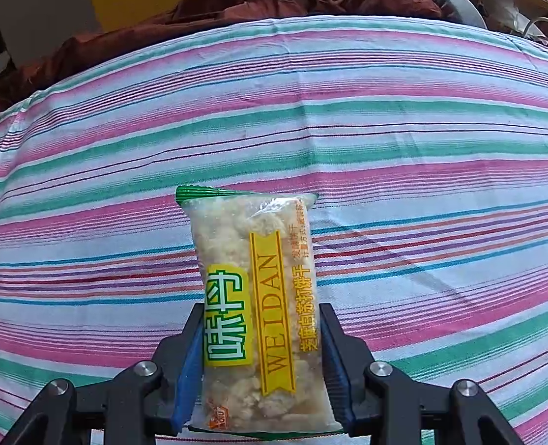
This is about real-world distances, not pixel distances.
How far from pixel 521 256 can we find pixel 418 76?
17.4 centimetres

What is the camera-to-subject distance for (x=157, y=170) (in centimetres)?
20.1

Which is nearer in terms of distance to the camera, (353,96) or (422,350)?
(422,350)

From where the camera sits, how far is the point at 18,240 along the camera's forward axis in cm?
18.5

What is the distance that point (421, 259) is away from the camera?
15.7 cm

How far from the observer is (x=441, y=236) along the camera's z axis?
162 millimetres

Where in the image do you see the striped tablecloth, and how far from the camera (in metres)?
[441, 163], 0.184 metres

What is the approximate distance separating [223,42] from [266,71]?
7.7 centimetres

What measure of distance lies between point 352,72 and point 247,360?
235mm

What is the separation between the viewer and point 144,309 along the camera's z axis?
0.514 ft

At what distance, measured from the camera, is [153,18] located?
0.396 meters

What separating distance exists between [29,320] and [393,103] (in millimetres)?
319

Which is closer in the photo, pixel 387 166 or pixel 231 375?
pixel 231 375

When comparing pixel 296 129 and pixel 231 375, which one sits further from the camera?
pixel 296 129

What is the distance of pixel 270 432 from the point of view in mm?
89

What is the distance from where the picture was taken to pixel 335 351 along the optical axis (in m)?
0.086

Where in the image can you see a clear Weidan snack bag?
(261, 310)

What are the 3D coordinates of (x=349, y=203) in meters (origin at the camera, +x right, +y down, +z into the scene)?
(0.045, -0.012, 0.177)

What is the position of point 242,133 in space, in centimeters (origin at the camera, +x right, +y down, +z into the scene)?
(-2.2, -6.3, 20.9)
